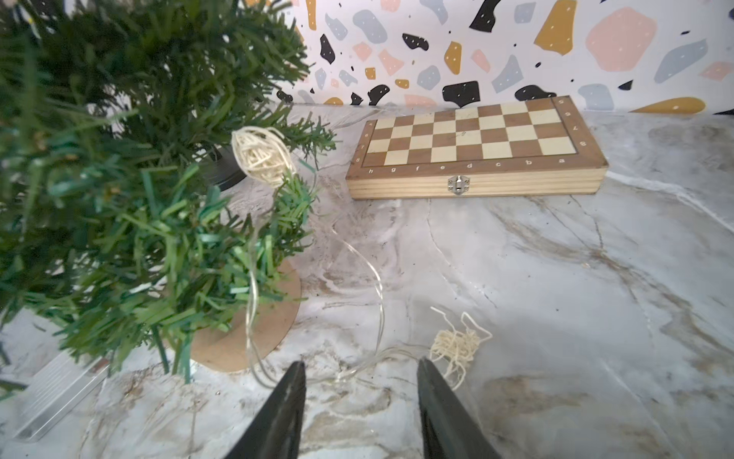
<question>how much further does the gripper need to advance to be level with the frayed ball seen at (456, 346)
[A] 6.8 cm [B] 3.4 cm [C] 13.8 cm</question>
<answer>[A] 6.8 cm</answer>
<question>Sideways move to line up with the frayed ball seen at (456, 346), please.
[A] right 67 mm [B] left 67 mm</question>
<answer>[A] right 67 mm</answer>
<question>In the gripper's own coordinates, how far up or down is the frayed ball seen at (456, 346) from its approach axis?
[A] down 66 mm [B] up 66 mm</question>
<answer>[A] down 66 mm</answer>
